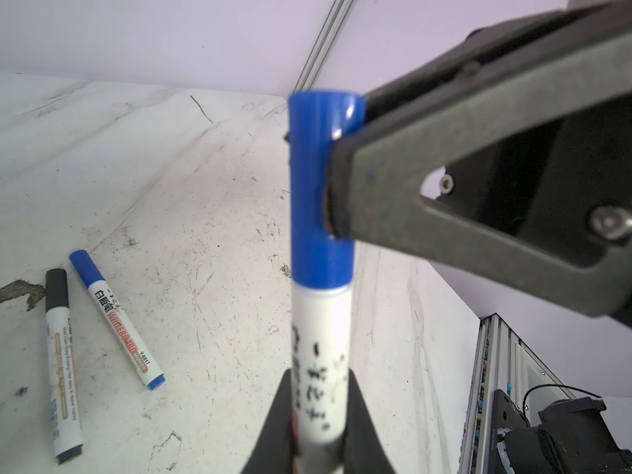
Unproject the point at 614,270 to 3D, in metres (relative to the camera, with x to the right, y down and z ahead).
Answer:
(0.068, 0.007, 0.060)

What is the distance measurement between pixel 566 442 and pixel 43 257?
0.59m

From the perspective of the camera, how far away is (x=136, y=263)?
281mm

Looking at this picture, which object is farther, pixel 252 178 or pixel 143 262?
pixel 252 178

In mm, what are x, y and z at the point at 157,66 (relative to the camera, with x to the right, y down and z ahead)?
(-259, -262, 439)

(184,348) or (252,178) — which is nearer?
(184,348)

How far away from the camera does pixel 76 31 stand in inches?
13.43

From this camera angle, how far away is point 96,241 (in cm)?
27.3

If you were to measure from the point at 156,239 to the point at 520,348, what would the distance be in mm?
750

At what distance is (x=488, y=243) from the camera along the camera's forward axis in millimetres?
56

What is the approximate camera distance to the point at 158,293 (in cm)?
27.6

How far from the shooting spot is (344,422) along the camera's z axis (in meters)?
0.06

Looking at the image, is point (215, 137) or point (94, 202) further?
point (215, 137)

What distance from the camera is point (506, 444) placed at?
1.257 feet

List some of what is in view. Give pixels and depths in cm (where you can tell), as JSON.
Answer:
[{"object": "blue pen cap", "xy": [321, 185]}, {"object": "white pen", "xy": [323, 369], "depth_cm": 5.6}]

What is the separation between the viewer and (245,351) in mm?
288

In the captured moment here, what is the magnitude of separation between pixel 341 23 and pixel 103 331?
2.303ft

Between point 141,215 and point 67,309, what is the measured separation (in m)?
0.12
